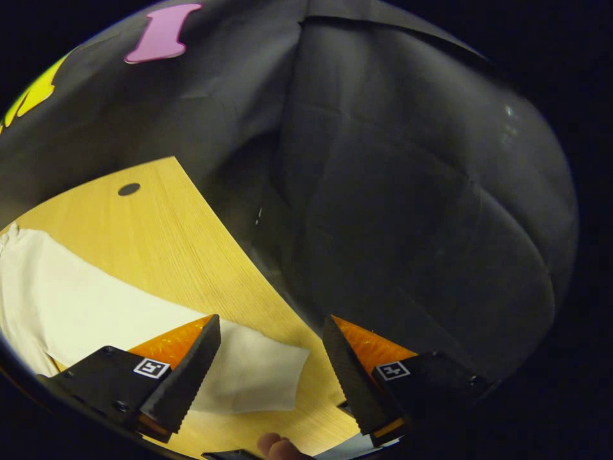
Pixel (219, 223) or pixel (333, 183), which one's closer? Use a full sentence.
Of pixel (333, 183) and pixel (219, 223), the one in front from the camera's view is pixel (219, 223).
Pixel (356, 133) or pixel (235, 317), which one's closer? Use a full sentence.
Of pixel (235, 317) and pixel (356, 133), the one in front from the camera's view is pixel (235, 317).
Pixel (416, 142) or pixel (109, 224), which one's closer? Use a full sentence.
Of pixel (109, 224) and pixel (416, 142), the one in front from the camera's view is pixel (109, 224).
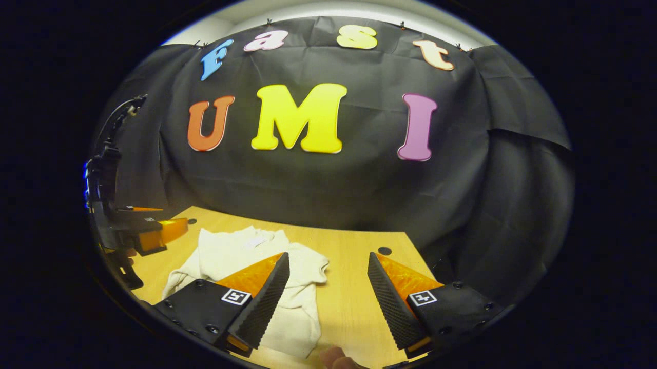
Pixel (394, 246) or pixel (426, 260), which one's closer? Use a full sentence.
Of pixel (426, 260) and pixel (394, 246), the one in front from the camera's view is pixel (394, 246).
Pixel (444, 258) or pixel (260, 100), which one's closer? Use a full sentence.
Of pixel (260, 100) and pixel (444, 258), the one in front from the camera's view is pixel (260, 100).
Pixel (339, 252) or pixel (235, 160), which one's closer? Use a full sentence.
Of pixel (235, 160) and pixel (339, 252), the one in front from the camera's view is pixel (339, 252).
